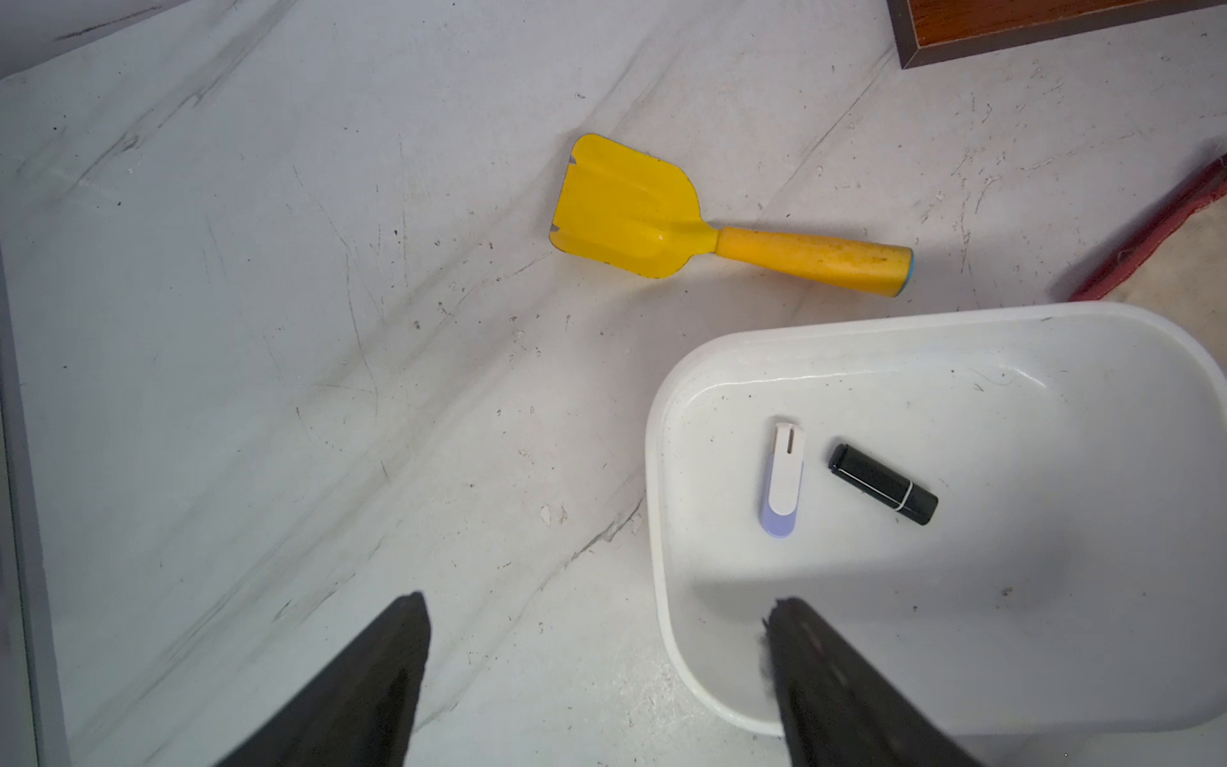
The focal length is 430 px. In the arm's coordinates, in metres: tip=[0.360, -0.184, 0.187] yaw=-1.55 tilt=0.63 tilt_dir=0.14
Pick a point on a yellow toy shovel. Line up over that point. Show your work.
Yellow toy shovel: at (631, 212)
Where the gripper would land: (631, 513)
Offset right in the picture ≈ 0.003 m
Offset up in the picture ≈ 0.168 m
Picture right, in the arm's axes = (cos(yaw), sin(yaw)) = (cos(-1.55), sin(-1.55)) = (0.021, -1.000)
Picture up, in the arm's axes = (-sin(yaw), cos(yaw)) = (1.000, 0.021)
Move = offset right × picture right + offset up × picture up = 0.003 × (0.021, -1.000) + 0.168 × (1.000, 0.021) = (0.168, 0.001) m
Target = tip + move = (0.360, -0.184) + (0.168, 0.001) = (0.528, -0.183) m
Distance to move = √(0.168² + 0.001²) = 0.168 m
Already lined up (within 0.02 m)? 0.168 ≥ 0.02, so no
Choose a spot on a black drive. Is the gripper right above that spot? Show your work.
Black drive: at (884, 486)
Where the gripper would land: (631, 513)
Offset right in the picture ≈ 0.140 m
Offset up in the picture ≈ 0.016 m
Picture right, in the arm's axes = (cos(yaw), sin(yaw)) = (cos(-1.55), sin(-1.55)) = (0.021, -1.000)
Picture up, in the arm's axes = (-sin(yaw), cos(yaw)) = (1.000, 0.021)
Move = offset right × picture right + offset up × picture up = 0.140 × (0.021, -1.000) + 0.016 × (1.000, 0.021) = (0.019, -0.140) m
Target = tip + move = (0.360, -0.184) + (0.019, -0.140) = (0.379, -0.324) m
Distance to move = √(0.019² + (-0.140)²) = 0.141 m
Lined up (within 0.02 m)? 0.141 ≥ 0.02, so no
